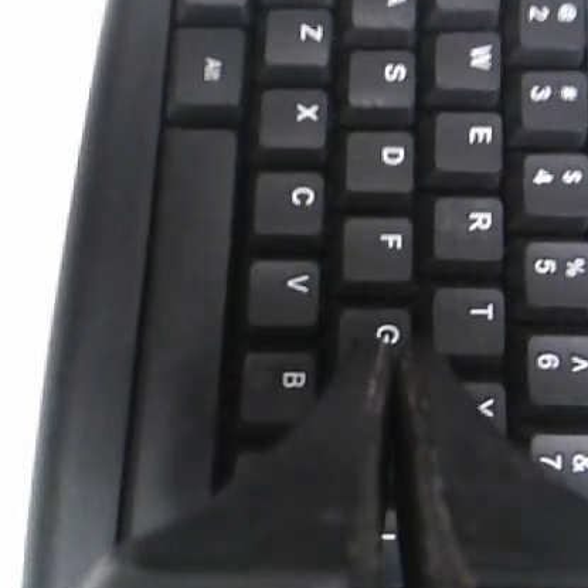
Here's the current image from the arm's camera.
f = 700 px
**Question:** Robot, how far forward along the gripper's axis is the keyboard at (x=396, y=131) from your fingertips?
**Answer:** Approximately 4.9 cm.

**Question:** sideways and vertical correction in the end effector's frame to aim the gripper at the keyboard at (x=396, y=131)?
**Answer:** Right by 0.2 cm / up by 4.1 cm.

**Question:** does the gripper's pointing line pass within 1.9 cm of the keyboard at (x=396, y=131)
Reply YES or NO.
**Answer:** NO

